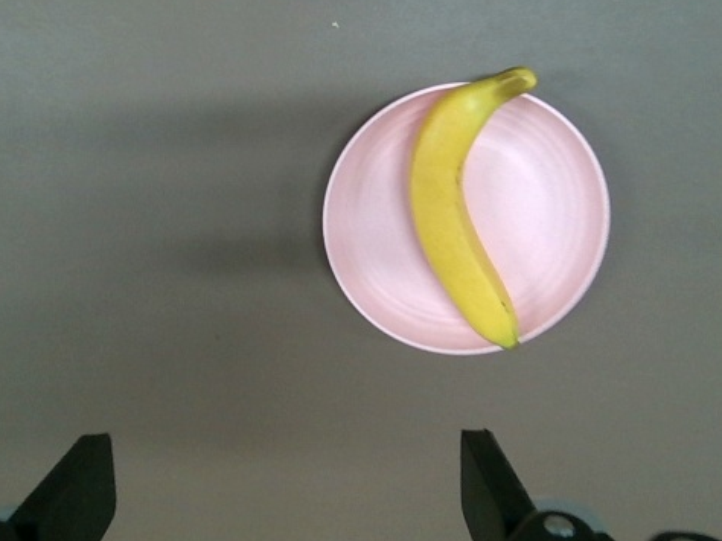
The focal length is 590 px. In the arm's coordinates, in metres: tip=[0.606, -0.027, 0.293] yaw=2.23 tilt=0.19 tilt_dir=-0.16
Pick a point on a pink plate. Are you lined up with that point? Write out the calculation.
Pink plate: pixel (538, 201)
Where the gripper would land: (361, 215)
Offset right in the picture ≈ 0.125 m
Offset up in the picture ≈ 0.012 m
Picture right, in the arm's axes = (cos(yaw), sin(yaw)) = (cos(2.23), sin(2.23)) = (-0.612, 0.790)
Picture up, in the arm's axes = (-sin(yaw), cos(yaw)) = (-0.790, -0.612)
Move = offset right × picture right + offset up × picture up = 0.125 × (-0.612, 0.790) + 0.012 × (-0.790, -0.612) = (-0.086, 0.091) m
New position = tip + move = (0.606, -0.027) + (-0.086, 0.091) = (0.520, 0.064) m
Length of the move = √((-0.086)² + 0.091²) = 0.125 m
Lined up (within 0.02 m)? 0.125 ≥ 0.02, so no
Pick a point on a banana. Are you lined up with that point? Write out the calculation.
Banana: pixel (456, 255)
Where the gripper would land: (361, 215)
Offset right in the picture ≈ 0.068 m
Offset up in the picture ≈ -0.023 m
Picture right, in the arm's axes = (cos(yaw), sin(yaw)) = (cos(2.23), sin(2.23)) = (-0.612, 0.790)
Picture up, in the arm's axes = (-sin(yaw), cos(yaw)) = (-0.790, -0.612)
Move = offset right × picture right + offset up × picture up = 0.068 × (-0.612, 0.790) + (-0.023) × (-0.790, -0.612) = (-0.023, 0.068) m
New position = tip + move = (0.606, -0.027) + (-0.023, 0.068) = (0.583, 0.041) m
Length of the move = √((-0.023)² + 0.068²) = 0.072 m
Lined up (within 0.02 m)? 0.072 ≥ 0.02, so no
